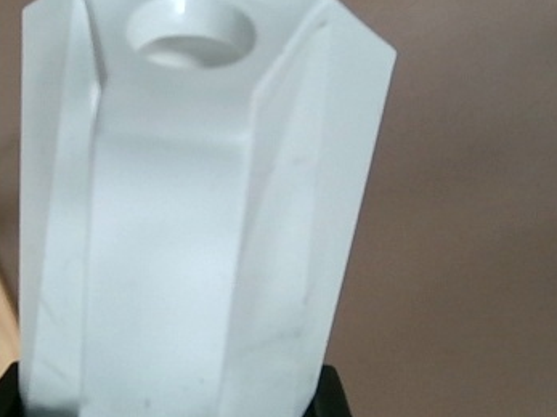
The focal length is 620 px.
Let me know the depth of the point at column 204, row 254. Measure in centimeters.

9.9 cm

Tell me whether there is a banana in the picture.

No, there is no banana in the picture.

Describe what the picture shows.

A white, angular object with a round opening near its top is seen up close against a plain brown surface, with dark pieces at the bottom edge.

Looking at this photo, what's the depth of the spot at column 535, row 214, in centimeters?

57.3 cm

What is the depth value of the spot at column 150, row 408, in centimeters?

10.9 cm

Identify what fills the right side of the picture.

It is a plain brown surface.

